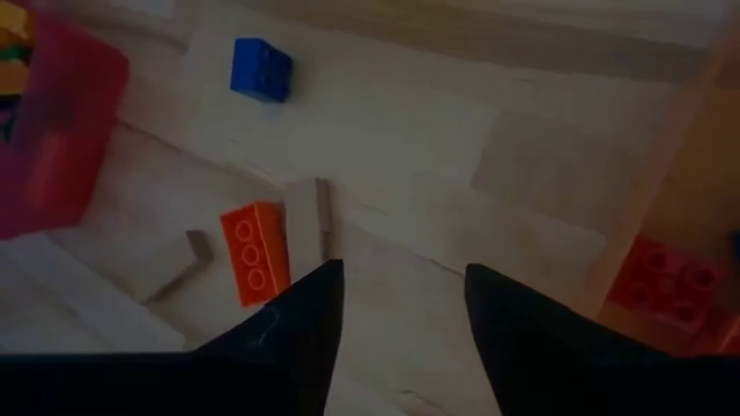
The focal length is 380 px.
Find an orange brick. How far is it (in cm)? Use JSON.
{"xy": [252, 253], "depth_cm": 24.2}
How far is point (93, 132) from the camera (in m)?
0.32
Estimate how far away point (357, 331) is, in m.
0.23
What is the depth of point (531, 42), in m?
0.20
